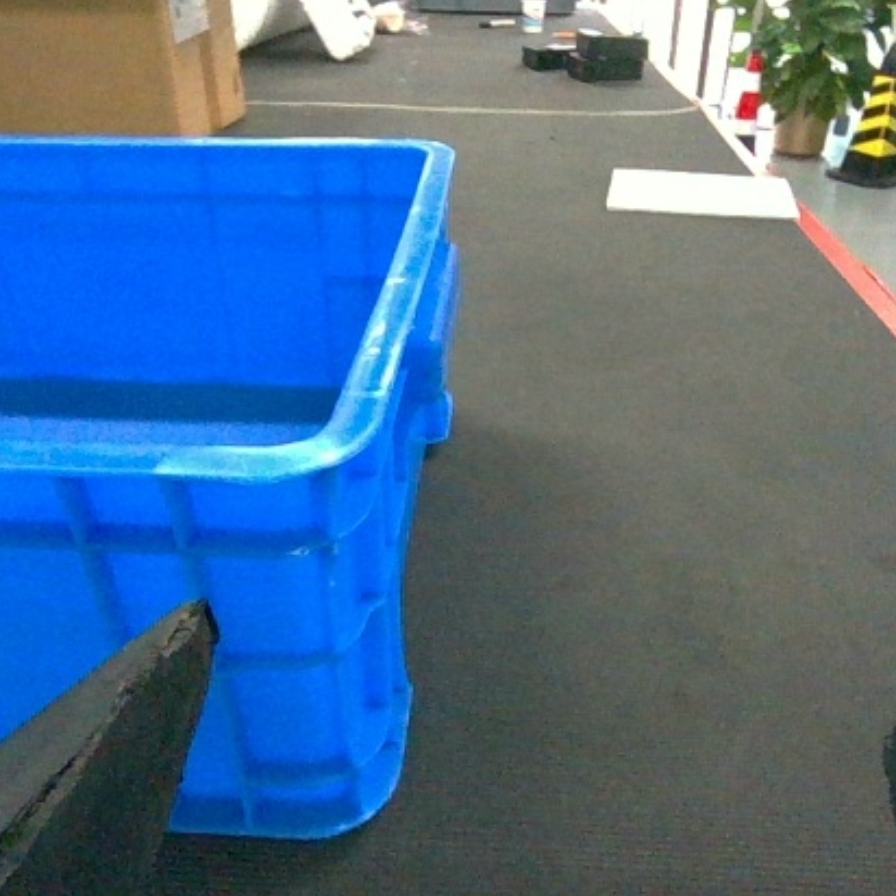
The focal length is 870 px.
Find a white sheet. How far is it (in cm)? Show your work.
Position in the image: (701, 192)
Edges: (607, 189), (794, 198)
Size in the image = √((794 - 607)² + (198 - 189)²) = 187 px
True size ≈ 21.8 cm
Distance from the camera = focal length × true size / size in the image = 870 × 21.8 / 187 = 101.4 cm
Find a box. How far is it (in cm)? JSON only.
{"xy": [46, 551], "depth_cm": 23.9}
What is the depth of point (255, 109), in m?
1.41
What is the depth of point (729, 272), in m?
0.83
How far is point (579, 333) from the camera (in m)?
0.71
